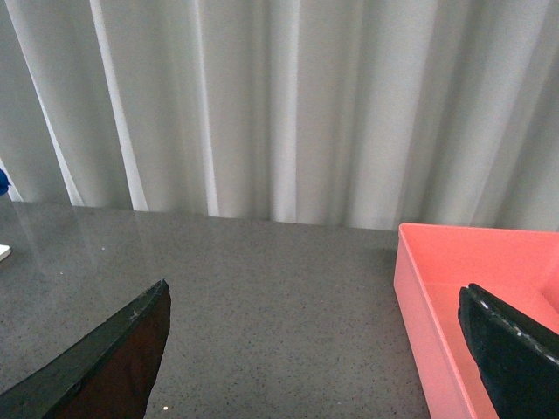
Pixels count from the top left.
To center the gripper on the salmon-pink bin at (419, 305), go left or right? Right
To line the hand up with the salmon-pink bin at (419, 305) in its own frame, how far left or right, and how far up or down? Right 15.3 cm, down 22.2 cm
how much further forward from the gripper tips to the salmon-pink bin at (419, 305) 21.8 cm
